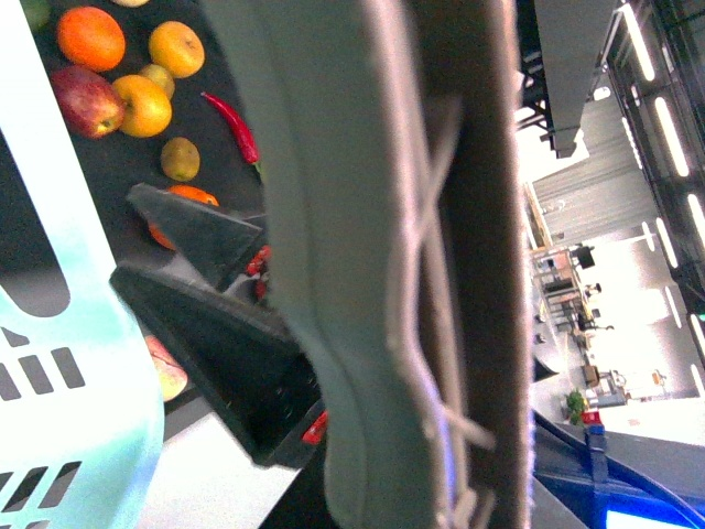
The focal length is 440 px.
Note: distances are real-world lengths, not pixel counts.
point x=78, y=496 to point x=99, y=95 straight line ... 19 inches
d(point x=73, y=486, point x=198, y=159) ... 21 inches
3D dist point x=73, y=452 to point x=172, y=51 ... 24 inches
